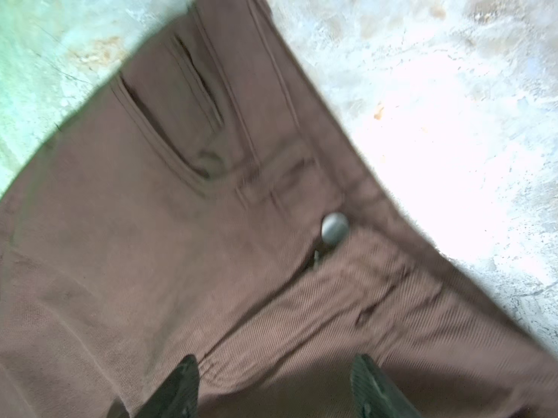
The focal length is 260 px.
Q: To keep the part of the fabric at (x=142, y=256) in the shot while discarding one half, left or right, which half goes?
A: right
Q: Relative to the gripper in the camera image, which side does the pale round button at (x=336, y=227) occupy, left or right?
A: right
